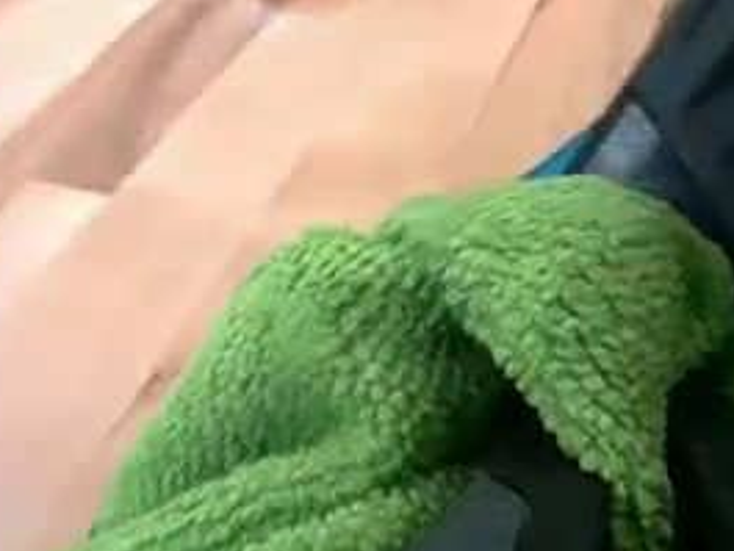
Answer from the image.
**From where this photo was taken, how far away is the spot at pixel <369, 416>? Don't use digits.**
Ninety millimetres

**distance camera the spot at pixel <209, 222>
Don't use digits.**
Three hundred nine millimetres

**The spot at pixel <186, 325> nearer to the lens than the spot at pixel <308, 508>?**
Nope

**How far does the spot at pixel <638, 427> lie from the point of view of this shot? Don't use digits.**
Seventy-six millimetres

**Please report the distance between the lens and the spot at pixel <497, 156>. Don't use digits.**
Three hundred nineteen millimetres

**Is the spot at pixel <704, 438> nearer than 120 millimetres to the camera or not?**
Yep

